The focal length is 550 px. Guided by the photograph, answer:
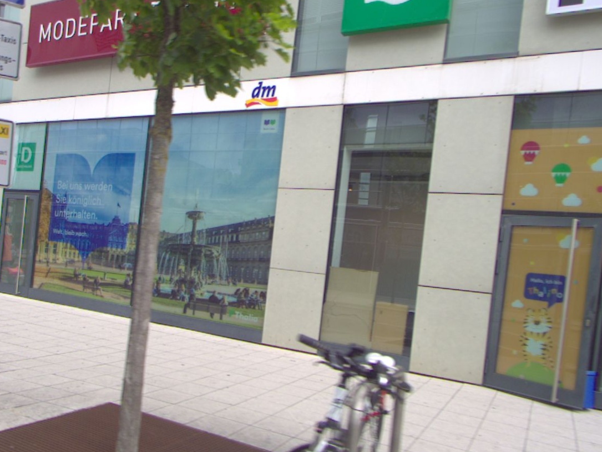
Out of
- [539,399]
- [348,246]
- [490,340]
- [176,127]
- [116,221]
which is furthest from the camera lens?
[348,246]

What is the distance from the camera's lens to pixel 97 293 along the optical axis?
10.3 meters

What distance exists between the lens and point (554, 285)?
22.8 ft

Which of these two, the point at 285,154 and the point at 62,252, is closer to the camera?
the point at 285,154

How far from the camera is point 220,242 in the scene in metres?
9.22

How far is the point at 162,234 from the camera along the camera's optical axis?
11.2 feet

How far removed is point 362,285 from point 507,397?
7.82 ft

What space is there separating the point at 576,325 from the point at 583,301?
0.28 meters

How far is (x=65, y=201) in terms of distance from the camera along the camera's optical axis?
1090 centimetres

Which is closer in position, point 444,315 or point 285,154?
point 444,315

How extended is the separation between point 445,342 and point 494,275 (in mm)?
1045

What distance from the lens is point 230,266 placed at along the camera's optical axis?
902 centimetres

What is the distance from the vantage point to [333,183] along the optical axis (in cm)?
840

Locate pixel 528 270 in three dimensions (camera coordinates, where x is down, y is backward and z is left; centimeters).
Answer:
(55, -718, -279)

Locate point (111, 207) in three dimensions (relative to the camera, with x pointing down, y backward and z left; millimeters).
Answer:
(-351, -10324, 3678)

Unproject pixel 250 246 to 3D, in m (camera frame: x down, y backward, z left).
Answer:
(0.32, -8.97, 0.84)

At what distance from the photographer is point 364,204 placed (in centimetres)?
1115

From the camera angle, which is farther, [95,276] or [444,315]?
[95,276]

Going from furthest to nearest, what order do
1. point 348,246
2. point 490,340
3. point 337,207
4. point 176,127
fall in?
point 348,246 > point 337,207 > point 490,340 > point 176,127

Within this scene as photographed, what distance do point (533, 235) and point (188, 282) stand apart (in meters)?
5.34

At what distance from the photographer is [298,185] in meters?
8.64

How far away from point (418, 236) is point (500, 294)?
137 inches

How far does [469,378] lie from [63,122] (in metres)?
9.02
